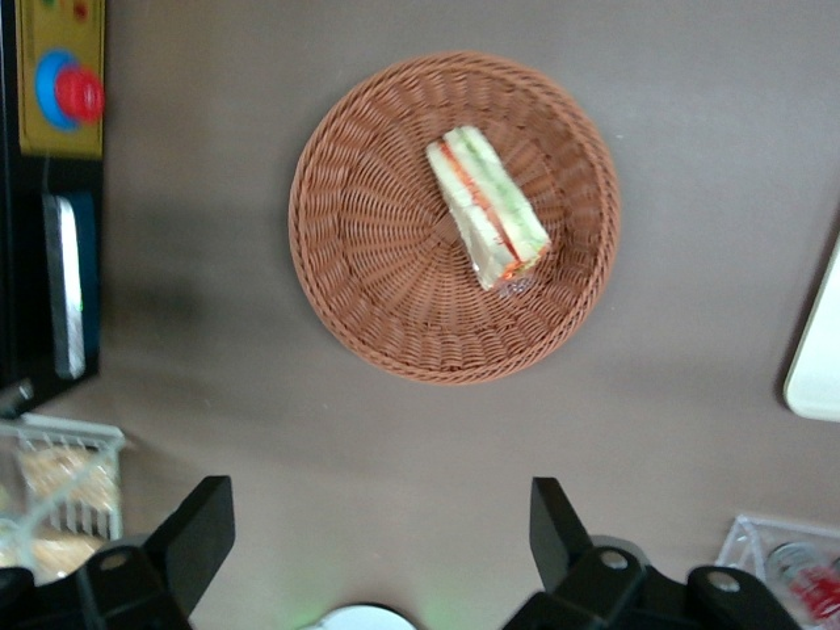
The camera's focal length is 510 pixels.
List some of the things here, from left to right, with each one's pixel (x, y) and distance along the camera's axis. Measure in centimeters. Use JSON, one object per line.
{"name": "packaged bread", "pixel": [45, 471], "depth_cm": 57.0}
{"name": "black electrical control box", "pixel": [51, 196], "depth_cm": 41.1}
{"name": "packaged bread", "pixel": [57, 555], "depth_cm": 58.3}
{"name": "brown wicker basket", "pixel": [378, 255], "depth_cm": 50.5}
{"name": "wrapped sandwich", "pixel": [502, 234], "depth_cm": 39.3}
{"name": "clear plastic container", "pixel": [751, 541], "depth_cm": 60.0}

